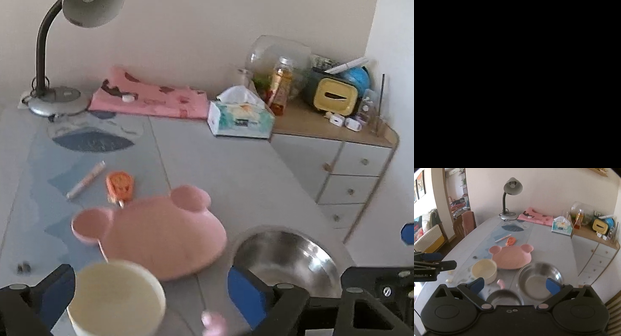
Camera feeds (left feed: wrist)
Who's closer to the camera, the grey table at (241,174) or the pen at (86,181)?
The pen is closest.

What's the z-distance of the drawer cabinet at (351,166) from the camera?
Roughly 1078 mm.

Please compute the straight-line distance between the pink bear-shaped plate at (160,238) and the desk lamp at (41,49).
I get 618 mm.

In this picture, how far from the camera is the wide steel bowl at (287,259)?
Estimated at 485 mm.

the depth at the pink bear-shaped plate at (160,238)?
It's 486 mm away.

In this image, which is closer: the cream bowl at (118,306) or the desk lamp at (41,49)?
It's the cream bowl.

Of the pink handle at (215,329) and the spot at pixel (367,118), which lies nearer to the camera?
The nearer one is the pink handle at (215,329).

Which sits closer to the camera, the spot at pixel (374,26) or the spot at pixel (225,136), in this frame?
The spot at pixel (225,136) is nearer the lens.

